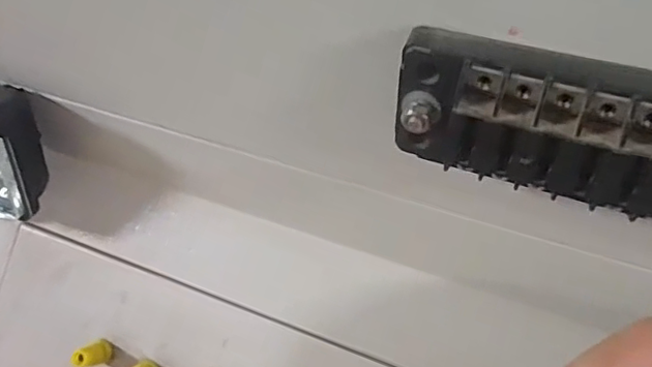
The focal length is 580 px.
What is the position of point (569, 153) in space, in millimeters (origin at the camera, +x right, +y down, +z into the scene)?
(97, -12, 233)

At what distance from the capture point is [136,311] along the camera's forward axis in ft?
1.119

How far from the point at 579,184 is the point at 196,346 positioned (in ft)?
0.717

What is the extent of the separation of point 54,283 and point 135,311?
60mm

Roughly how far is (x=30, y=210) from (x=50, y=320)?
0.077 meters

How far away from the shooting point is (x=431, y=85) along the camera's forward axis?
0.199m

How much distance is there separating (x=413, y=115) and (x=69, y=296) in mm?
261

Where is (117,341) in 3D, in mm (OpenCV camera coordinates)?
(-123, 93, 346)

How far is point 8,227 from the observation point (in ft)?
1.218

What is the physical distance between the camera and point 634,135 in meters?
0.175

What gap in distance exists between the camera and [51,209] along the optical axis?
1.176 feet

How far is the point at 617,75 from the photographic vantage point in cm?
17.5

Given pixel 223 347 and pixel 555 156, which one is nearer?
pixel 555 156

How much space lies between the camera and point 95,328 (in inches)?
13.74

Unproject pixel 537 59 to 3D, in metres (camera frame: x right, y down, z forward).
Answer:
(0.065, -0.039, 0.179)

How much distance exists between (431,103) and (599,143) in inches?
2.14

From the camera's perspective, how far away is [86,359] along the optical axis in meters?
0.329

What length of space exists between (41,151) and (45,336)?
11.6 centimetres

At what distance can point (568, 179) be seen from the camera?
239mm
